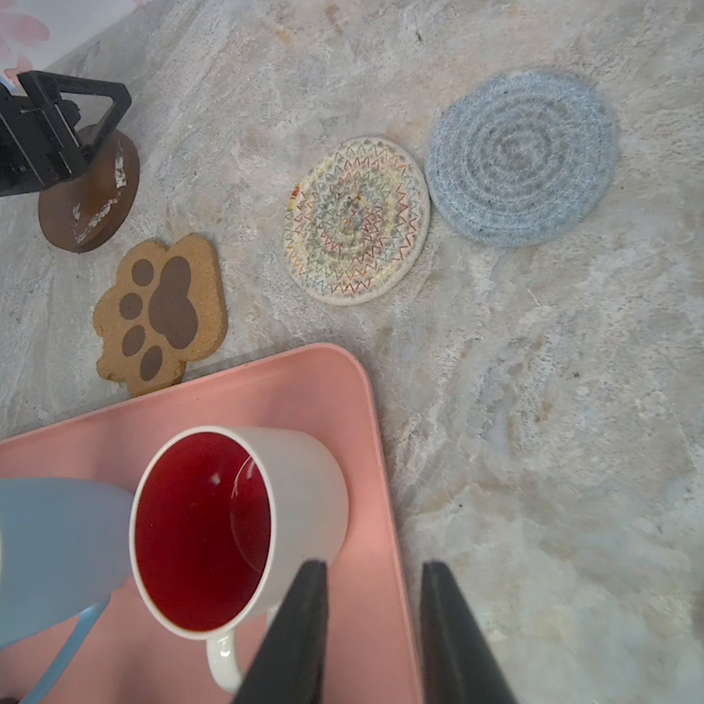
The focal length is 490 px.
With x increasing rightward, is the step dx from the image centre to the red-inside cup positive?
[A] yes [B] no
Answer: [B] no
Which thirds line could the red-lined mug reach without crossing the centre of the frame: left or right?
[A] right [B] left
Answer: [B] left
